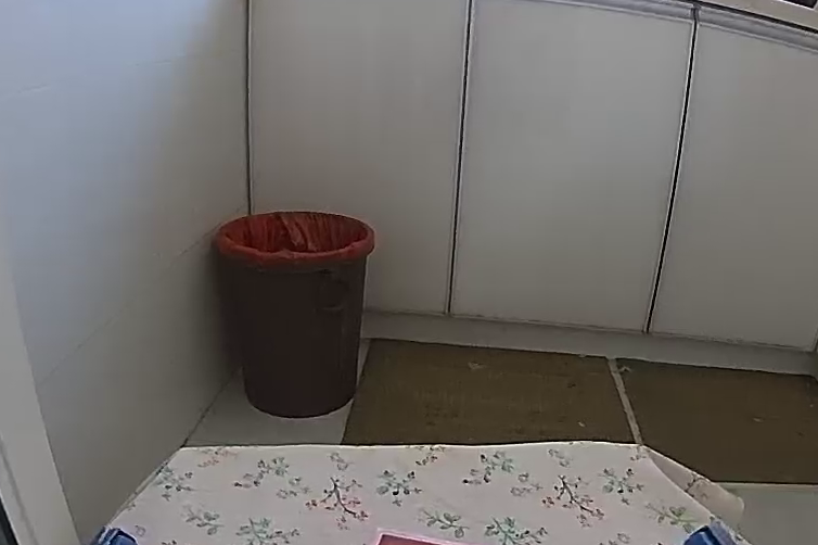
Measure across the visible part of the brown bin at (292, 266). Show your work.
Actual size ≈ 36.9 cm
Edge pixels: (294, 212), (294, 416)
Apparent size = 416 − 212 = 204 px
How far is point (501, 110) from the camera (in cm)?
112.4
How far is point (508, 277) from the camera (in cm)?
127.7
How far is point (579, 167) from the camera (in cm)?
115.9
